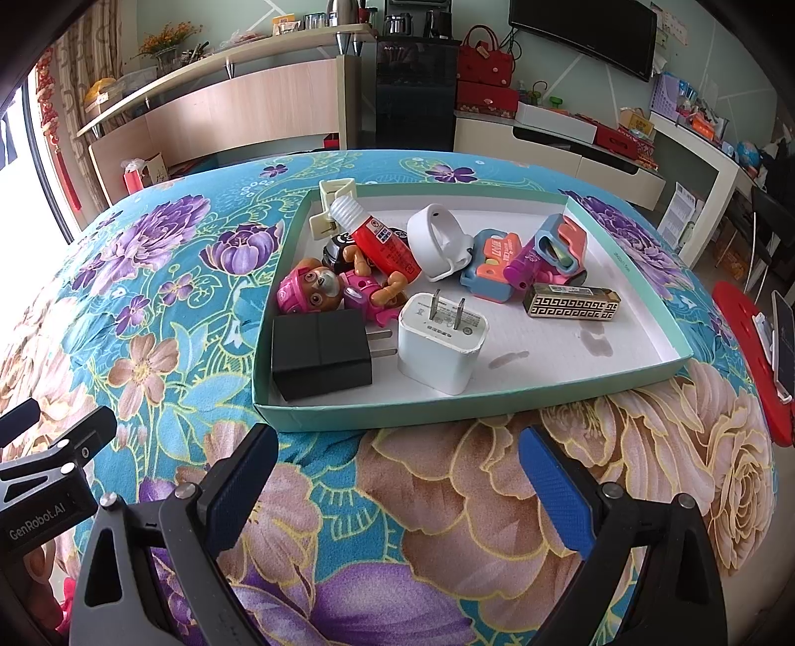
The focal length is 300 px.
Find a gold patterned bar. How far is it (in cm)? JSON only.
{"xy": [571, 306], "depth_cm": 18.7}
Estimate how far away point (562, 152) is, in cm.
105.9
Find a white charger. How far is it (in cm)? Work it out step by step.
Position in the image: (439, 343)
Opposite edges: (398, 323), (478, 355)
Apparent span = sqrt((478 - 398)^2 + (355 - 323)^2) = 86 px
Physical span ≈ 4.0 cm
Distance = focal length * physical span / apparent span = 300 * 4.0 / 86 = 14.0 cm
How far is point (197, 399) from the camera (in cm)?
15.5
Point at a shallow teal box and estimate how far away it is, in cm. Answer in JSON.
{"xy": [376, 416], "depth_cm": 13.7}
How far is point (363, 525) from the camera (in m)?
0.120
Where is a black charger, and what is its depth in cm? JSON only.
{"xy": [320, 352], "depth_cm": 14.7}
